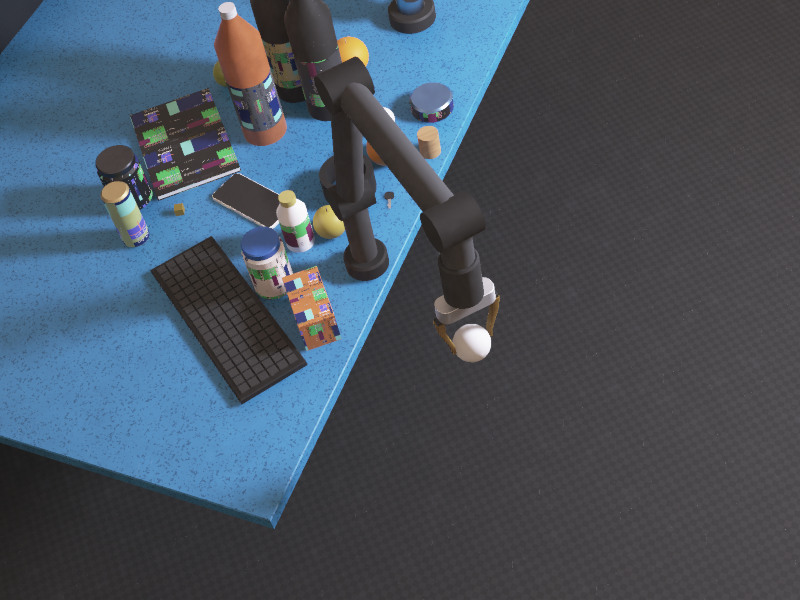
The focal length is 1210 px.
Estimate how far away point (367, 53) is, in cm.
245.1
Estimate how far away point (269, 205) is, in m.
2.285
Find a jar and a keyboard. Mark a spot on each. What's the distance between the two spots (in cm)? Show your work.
Jar: at (266, 261), depth ≈ 207.2 cm
Keyboard: at (228, 319), depth ≈ 212.7 cm
Difference in the image plane ≈ 12.4 cm
Depth difference = 212.7 − 207.2 = 5.5 cm
Distance = √(difference in the image plane² + depth difference²) = √(12.4² + 5.5²) = 13.6 cm
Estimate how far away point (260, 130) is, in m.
2.361
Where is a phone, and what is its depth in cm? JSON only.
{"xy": [249, 200], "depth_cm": 230.0}
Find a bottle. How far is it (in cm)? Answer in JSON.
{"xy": [294, 222], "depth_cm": 215.0}
